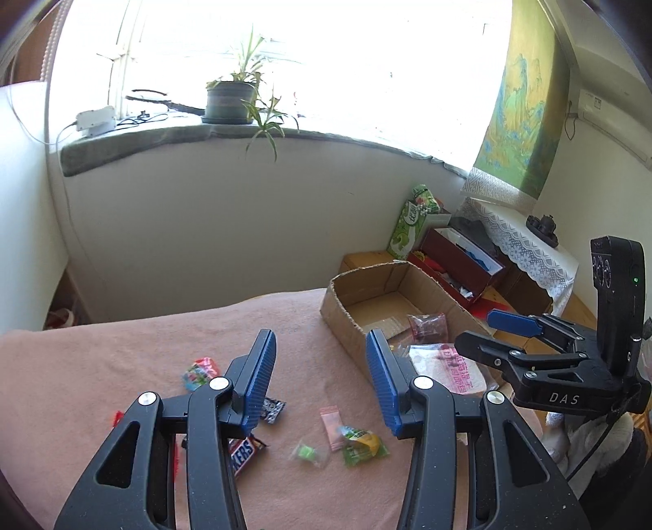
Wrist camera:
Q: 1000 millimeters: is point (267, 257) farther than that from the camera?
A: nope
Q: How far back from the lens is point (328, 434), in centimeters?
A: approx. 21.3 centimeters
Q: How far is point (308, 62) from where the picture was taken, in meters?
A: approx. 1.025 meters
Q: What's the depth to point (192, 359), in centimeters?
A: approx. 25.0 centimeters
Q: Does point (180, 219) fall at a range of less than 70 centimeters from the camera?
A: yep
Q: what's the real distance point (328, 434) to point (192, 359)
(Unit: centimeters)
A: approx. 17.2 centimeters
